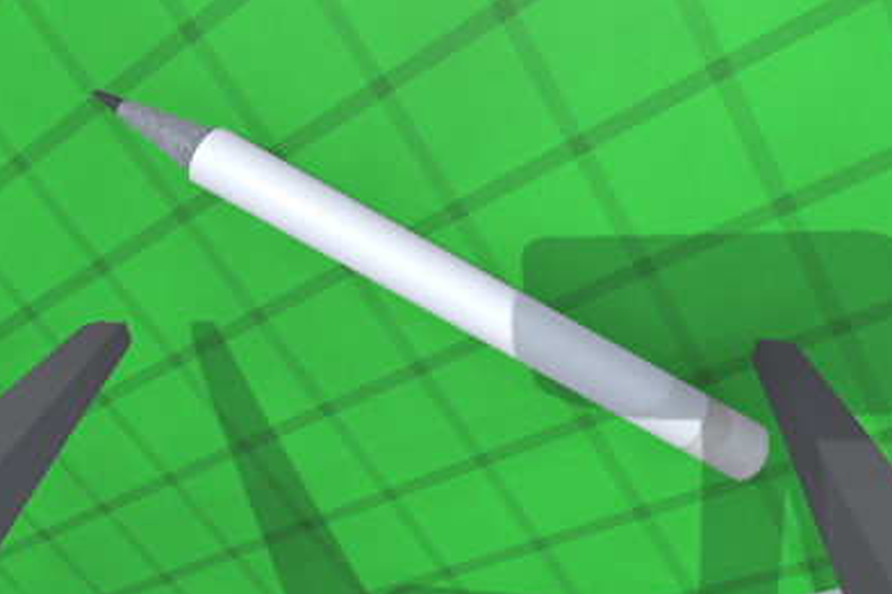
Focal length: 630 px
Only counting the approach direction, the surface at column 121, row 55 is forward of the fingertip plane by 0.030 meters.
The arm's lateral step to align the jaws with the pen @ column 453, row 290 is 0.002 meters to the right.
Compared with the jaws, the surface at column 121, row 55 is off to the left.
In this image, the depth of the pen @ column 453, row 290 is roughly 0.108 meters.
